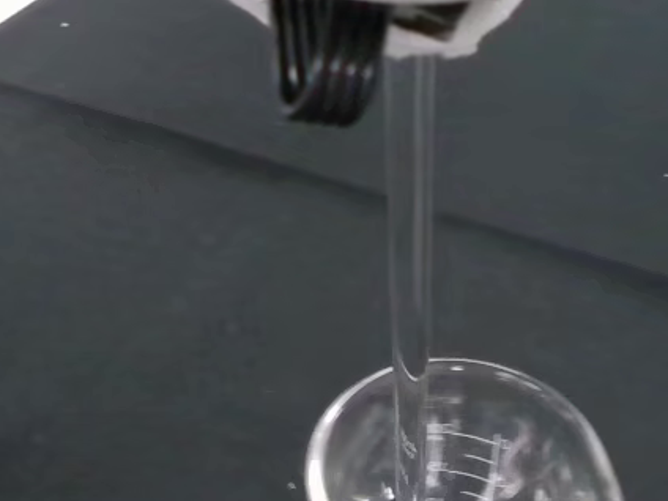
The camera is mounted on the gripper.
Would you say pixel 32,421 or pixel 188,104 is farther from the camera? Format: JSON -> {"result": "pixel 188,104"}
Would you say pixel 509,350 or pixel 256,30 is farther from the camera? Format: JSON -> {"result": "pixel 256,30"}
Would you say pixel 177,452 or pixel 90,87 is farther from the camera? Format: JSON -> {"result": "pixel 90,87"}
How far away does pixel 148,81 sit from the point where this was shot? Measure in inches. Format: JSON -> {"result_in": 21.0}
